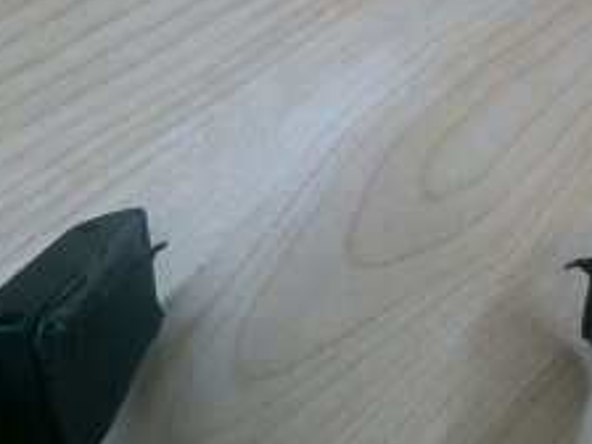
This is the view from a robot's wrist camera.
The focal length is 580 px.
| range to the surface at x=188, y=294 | 4.5 inches |
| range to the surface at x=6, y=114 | 5.1 inches |
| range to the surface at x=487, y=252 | 4.6 inches |
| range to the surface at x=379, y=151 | 5.0 inches |
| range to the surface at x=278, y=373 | 4.2 inches |
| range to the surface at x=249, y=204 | 4.8 inches |
